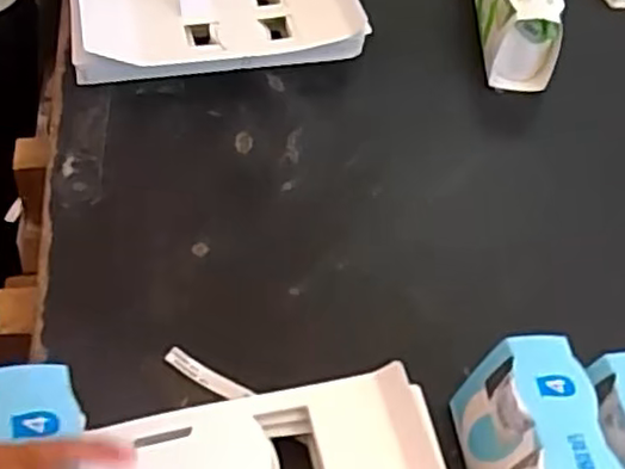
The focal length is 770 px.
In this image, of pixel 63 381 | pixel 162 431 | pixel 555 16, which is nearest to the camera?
pixel 63 381

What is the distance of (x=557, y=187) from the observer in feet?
2.64

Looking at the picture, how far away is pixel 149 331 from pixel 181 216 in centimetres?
12.0

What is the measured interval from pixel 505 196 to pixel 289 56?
27.1cm

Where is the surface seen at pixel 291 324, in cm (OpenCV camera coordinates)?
(-1.8, 7.3, 65.2)

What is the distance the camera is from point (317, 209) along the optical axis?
2.390ft

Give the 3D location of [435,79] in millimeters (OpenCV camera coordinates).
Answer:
(141, -178, 884)

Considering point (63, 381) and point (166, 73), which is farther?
point (166, 73)

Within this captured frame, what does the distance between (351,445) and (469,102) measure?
462 mm

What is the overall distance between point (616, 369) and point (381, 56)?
1.579 feet

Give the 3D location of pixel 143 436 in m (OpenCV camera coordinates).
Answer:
(-0.115, 0.135, 0.532)

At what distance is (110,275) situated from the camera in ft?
2.16

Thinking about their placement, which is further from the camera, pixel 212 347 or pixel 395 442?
pixel 212 347

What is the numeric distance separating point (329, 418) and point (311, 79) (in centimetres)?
42.0

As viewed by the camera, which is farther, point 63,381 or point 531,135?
point 531,135

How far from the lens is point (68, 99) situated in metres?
0.79

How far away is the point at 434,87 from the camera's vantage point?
2.877ft

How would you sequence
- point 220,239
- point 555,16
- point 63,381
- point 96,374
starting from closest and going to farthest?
1. point 63,381
2. point 96,374
3. point 220,239
4. point 555,16

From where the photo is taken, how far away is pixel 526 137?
33.49 inches

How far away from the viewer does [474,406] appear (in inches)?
22.77

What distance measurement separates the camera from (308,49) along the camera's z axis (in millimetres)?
823

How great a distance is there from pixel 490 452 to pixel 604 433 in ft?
0.25

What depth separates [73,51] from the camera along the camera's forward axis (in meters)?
0.78
